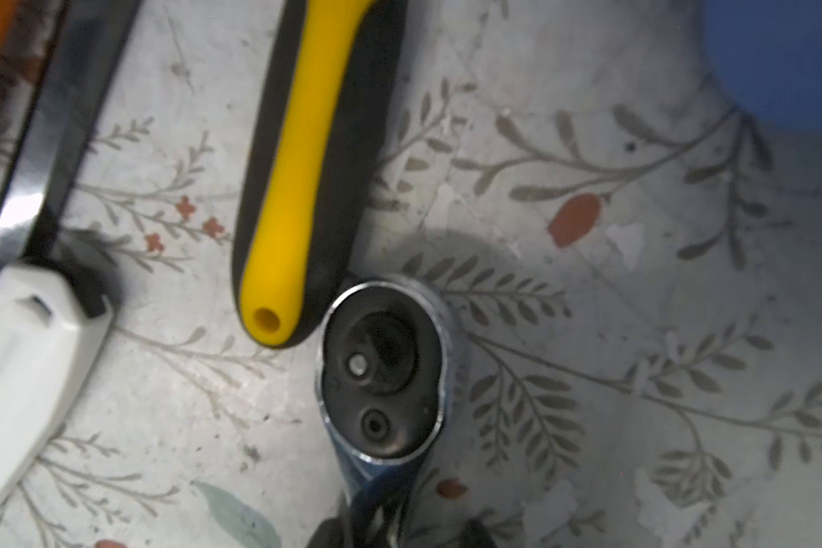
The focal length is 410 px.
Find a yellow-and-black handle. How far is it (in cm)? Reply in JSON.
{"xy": [339, 33], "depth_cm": 6.2}
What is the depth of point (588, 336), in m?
0.084
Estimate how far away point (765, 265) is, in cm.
7.9
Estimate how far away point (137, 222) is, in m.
0.084
